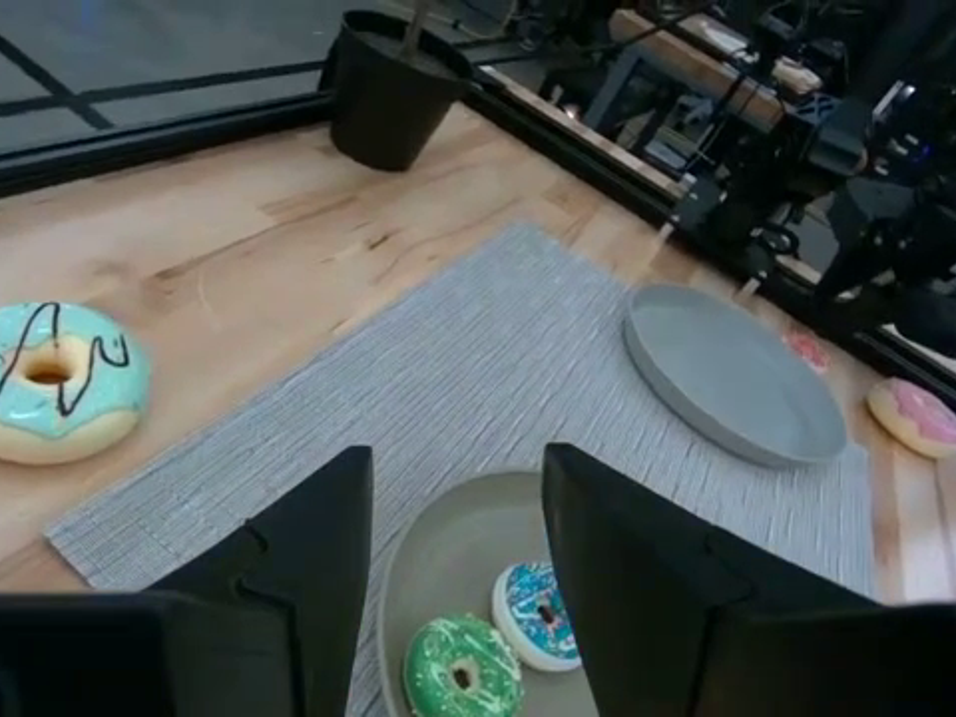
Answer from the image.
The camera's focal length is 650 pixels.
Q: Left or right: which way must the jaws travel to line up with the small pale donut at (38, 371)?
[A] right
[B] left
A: B
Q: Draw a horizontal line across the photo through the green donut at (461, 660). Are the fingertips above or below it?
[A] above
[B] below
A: A
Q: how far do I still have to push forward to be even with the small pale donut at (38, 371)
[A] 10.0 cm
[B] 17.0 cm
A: B
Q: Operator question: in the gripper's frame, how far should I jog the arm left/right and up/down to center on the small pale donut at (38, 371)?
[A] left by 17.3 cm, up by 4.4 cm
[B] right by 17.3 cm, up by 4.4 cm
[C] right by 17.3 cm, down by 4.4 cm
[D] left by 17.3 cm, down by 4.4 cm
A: D
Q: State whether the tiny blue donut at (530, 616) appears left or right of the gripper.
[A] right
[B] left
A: A
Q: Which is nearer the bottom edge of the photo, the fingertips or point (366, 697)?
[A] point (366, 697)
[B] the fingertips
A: A
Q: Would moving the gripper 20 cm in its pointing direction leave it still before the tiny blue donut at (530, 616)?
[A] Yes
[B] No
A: B
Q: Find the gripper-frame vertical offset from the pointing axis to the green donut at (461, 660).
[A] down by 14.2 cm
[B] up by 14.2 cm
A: A
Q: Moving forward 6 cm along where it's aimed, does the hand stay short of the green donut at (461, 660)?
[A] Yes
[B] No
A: A
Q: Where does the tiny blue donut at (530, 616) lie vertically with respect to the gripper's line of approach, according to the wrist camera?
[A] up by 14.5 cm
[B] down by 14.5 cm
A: B
